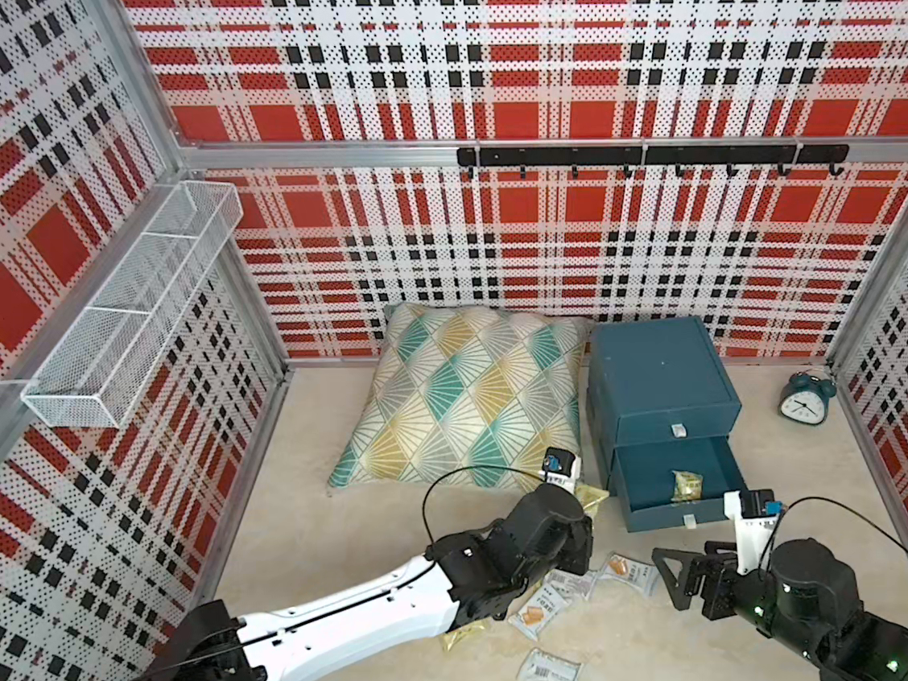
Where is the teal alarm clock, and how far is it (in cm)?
(805, 398), 109.9 cm
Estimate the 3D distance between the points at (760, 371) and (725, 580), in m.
0.732
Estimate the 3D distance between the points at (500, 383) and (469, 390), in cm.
5.4
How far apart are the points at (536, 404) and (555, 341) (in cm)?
15.9
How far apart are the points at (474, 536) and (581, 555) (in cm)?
14.7
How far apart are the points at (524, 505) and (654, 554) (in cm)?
21.9
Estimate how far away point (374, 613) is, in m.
0.497
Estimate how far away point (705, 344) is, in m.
0.954
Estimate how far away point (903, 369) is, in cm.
107.3
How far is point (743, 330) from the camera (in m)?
1.242
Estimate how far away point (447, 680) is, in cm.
84.4
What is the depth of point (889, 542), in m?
0.643
